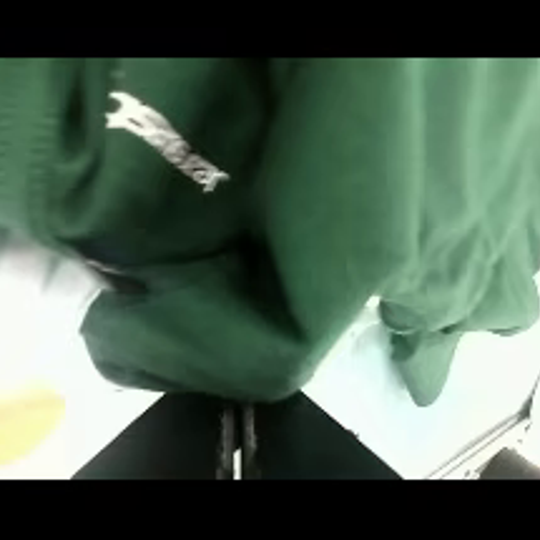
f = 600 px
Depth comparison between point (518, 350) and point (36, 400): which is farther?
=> Point (518, 350).
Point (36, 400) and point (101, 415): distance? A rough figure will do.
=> 1 in.
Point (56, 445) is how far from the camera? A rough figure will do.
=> 8 in.
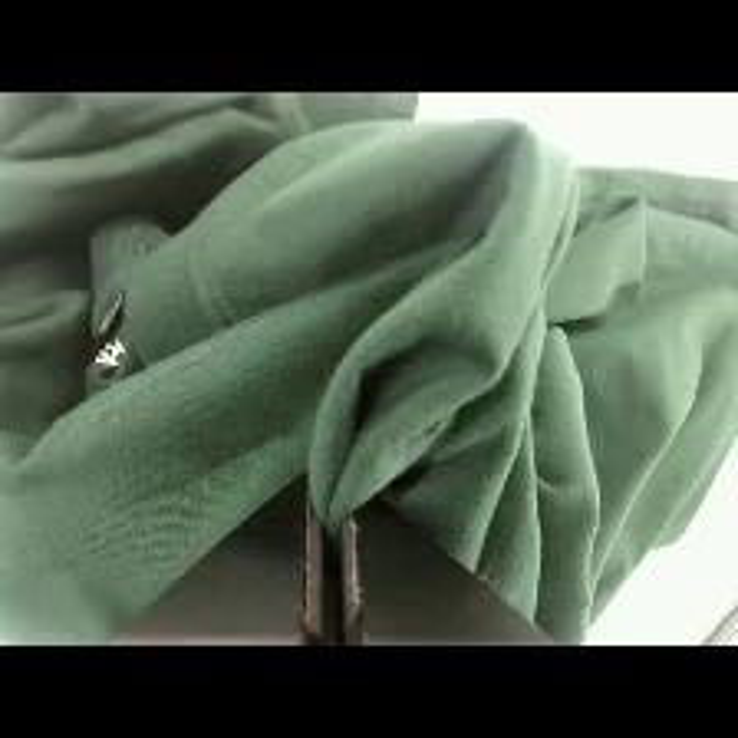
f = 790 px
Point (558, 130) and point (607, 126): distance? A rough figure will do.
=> 1 in.
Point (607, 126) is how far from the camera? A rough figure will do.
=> 13 in.
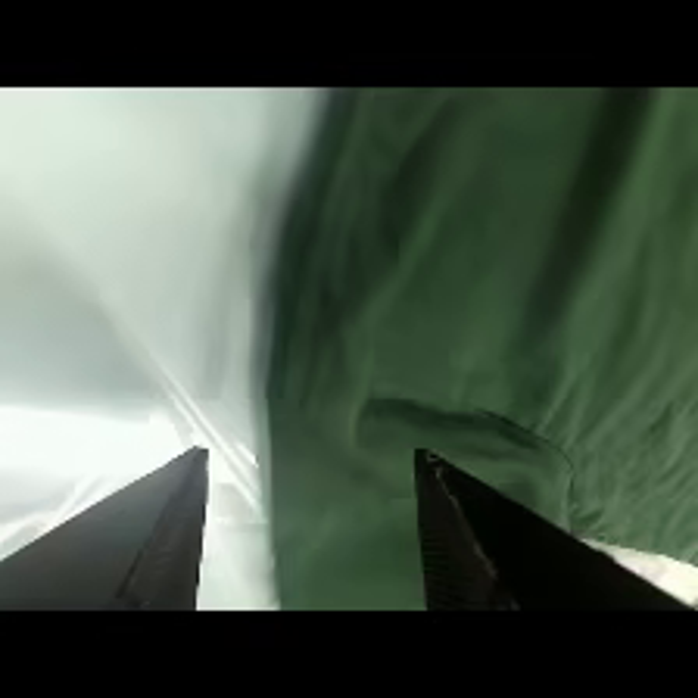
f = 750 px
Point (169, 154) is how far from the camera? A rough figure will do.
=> 6 in.
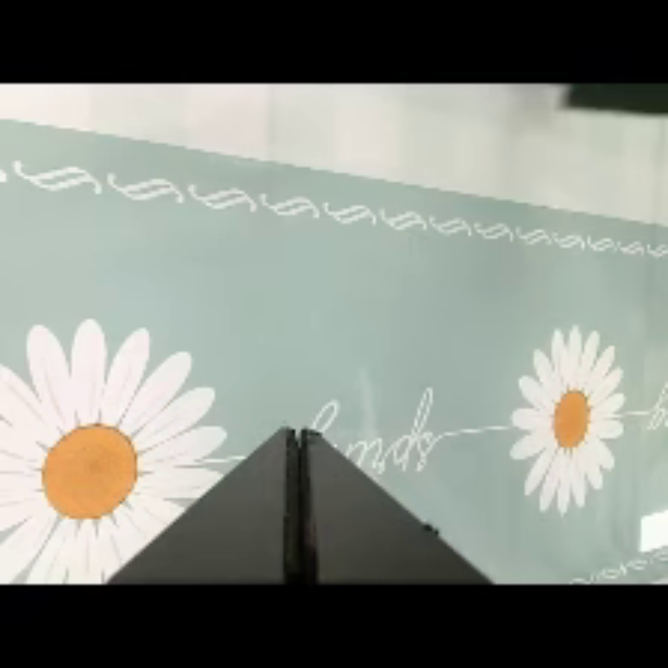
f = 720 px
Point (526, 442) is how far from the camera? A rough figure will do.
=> 17 in.
